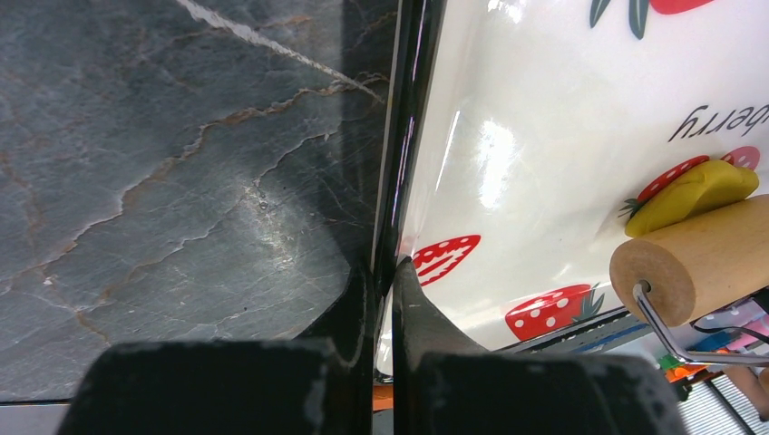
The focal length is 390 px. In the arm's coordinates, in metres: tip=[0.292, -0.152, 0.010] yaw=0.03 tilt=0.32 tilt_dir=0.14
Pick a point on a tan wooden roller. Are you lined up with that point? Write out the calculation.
Tan wooden roller: at (703, 261)
Where the gripper would land: (382, 260)
Gap right in the picture: about 0.123 m
Gap up in the picture: about -0.004 m
Picture right, in the arm's axes = (cos(yaw), sin(yaw)) = (cos(0.03), sin(0.03)) = (1.000, 0.030)
Picture up, in the arm's axes = (-sin(yaw), cos(yaw)) = (-0.030, 1.000)
Move = gap right * picture right + gap up * picture up = 0.123 * (1.000, 0.030) + (-0.004) * (-0.030, 1.000) = (0.123, 0.000) m
New position = tip + move = (0.292, -0.152) + (0.123, 0.000) = (0.415, -0.152) m
Length of the move = sqrt(0.123^2 + 0.000^2) = 0.123 m
Lined up (within 0.02 m)? 0.123 >= 0.02, so no
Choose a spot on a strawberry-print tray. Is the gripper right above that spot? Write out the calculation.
Strawberry-print tray: at (544, 127)
Where the gripper would land: (382, 260)
Gap right in the picture: about 0.054 m
Gap up in the picture: about 0.051 m
Picture right, in the arm's axes = (cos(yaw), sin(yaw)) = (cos(0.03), sin(0.03)) = (1.000, 0.030)
Picture up, in the arm's axes = (-sin(yaw), cos(yaw)) = (-0.030, 1.000)
Move = gap right * picture right + gap up * picture up = 0.054 * (1.000, 0.030) + 0.051 * (-0.030, 1.000) = (0.052, 0.053) m
New position = tip + move = (0.292, -0.152) + (0.052, 0.053) = (0.344, -0.099) m
Length of the move = sqrt(0.052^2 + 0.053^2) = 0.074 m
Lined up (within 0.02 m)? 0.074 >= 0.02, so no
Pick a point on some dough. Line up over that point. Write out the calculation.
Dough: at (694, 193)
Where the gripper would land: (382, 260)
Gap right in the picture: about 0.144 m
Gap up in the picture: about 0.002 m
Picture right, in the arm's axes = (cos(yaw), sin(yaw)) = (cos(0.03), sin(0.03)) = (1.000, 0.030)
Picture up, in the arm's axes = (-sin(yaw), cos(yaw)) = (-0.030, 1.000)
Move = gap right * picture right + gap up * picture up = 0.144 * (1.000, 0.030) + 0.002 * (-0.030, 1.000) = (0.144, 0.006) m
New position = tip + move = (0.292, -0.152) + (0.144, 0.006) = (0.436, -0.146) m
Length of the move = sqrt(0.144^2 + 0.006^2) = 0.144 m
Lined up before the move (within 0.02 m)? 0.144 >= 0.02, so no
